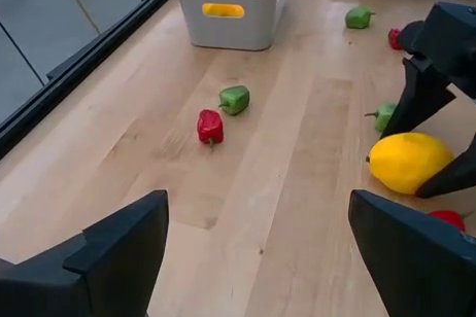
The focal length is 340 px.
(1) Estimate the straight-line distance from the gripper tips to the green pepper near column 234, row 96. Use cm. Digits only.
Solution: 28.2
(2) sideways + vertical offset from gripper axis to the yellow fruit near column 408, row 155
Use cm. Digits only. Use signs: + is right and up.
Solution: [13.9, -4.2]
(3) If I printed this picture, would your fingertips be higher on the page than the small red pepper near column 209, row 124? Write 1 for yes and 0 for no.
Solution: 0
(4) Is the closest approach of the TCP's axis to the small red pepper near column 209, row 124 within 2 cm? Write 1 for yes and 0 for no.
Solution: 0
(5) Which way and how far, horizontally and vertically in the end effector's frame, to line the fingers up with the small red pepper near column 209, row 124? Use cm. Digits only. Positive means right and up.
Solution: [-3.2, -3.6]
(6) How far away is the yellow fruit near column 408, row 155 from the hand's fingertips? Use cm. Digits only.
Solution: 22.0
